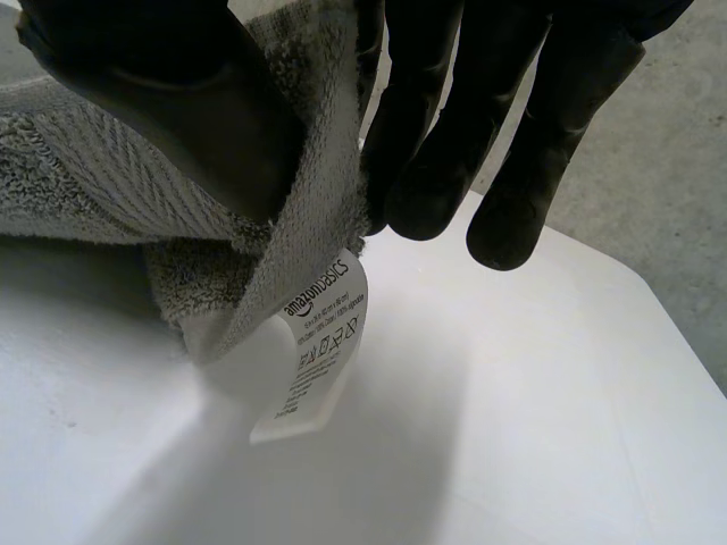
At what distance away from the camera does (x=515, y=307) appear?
337 mm

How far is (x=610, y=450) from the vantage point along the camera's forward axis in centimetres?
23.2

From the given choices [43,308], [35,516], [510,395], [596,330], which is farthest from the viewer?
[596,330]

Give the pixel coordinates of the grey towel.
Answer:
(80, 183)

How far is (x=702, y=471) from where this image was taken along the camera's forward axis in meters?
0.25

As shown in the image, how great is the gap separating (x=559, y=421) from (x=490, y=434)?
0.172 ft

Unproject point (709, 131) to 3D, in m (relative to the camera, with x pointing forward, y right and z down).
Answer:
(0.555, 0.438, -0.172)

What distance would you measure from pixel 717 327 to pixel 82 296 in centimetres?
77.5

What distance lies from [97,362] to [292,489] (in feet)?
0.27

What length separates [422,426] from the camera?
0.20 meters

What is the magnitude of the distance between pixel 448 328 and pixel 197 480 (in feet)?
0.57

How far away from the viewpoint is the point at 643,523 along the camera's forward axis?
19.7 centimetres

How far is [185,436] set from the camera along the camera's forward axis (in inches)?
5.93

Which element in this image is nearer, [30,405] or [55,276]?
[30,405]

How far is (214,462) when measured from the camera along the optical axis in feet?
0.48

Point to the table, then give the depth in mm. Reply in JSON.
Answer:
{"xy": [545, 432], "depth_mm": 224}

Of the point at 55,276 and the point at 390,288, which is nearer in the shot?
the point at 55,276

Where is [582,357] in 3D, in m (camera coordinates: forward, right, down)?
(0.308, 0.154, 0.061)

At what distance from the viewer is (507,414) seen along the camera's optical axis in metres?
0.23
